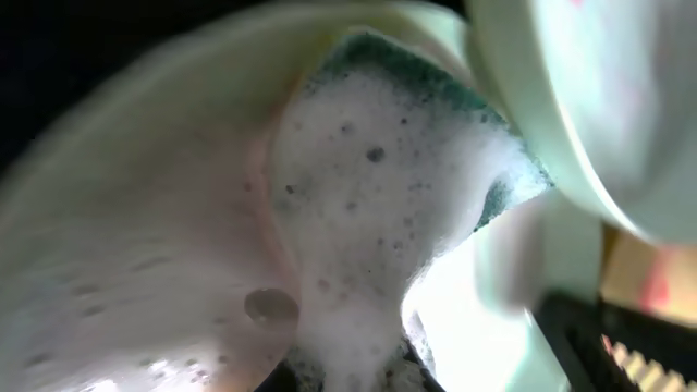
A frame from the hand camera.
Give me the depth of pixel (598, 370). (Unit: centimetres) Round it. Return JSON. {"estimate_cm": 12}
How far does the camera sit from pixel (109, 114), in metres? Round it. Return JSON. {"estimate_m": 0.08}
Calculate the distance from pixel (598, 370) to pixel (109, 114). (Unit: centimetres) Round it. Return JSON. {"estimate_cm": 16}
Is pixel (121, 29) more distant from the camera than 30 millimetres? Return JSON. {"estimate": true}
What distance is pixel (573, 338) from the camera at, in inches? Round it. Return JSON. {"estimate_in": 5}
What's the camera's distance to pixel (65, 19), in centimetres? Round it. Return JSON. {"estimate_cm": 7}
